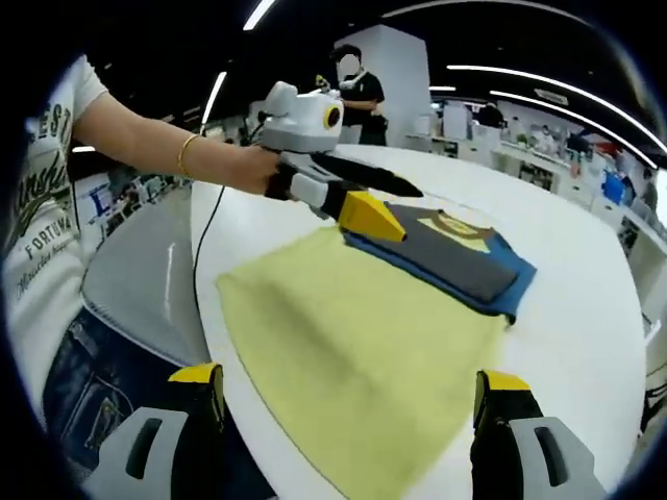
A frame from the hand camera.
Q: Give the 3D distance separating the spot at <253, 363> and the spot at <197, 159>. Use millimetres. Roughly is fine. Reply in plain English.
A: 246 mm or so.
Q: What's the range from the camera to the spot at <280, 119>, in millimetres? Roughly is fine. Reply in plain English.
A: The spot at <280, 119> sits about 175 mm away.
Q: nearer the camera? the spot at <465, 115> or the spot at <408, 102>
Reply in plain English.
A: The spot at <465, 115> is closer.
